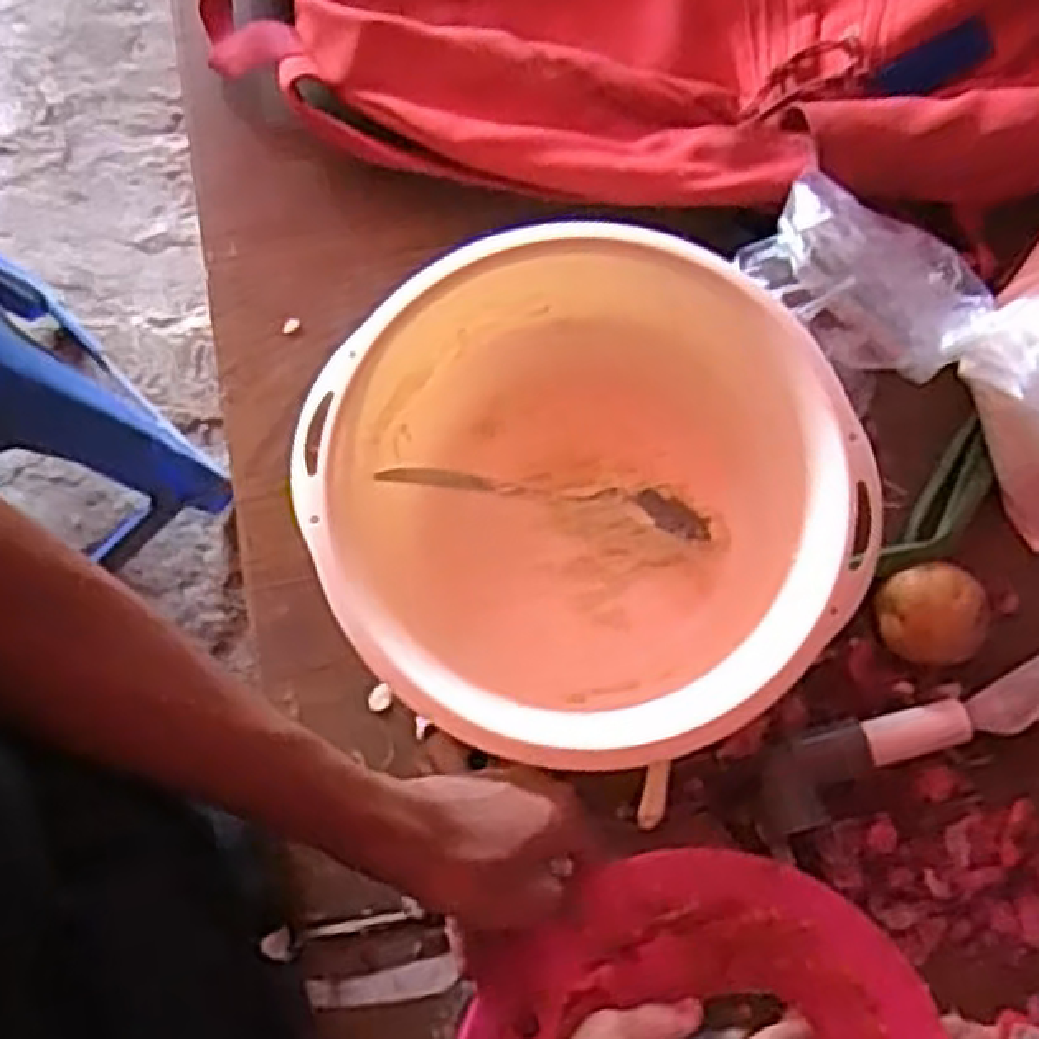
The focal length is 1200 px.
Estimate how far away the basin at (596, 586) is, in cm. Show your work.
Opposite edges: (292, 498), (882, 498)
Actual size ≈ 28.9 cm
Size in the image = 882 - 292 = 590 px
Distance from the camera = focal length · actual size / size in the image = 1200 · 28.9 / 590 = 58.8 cm
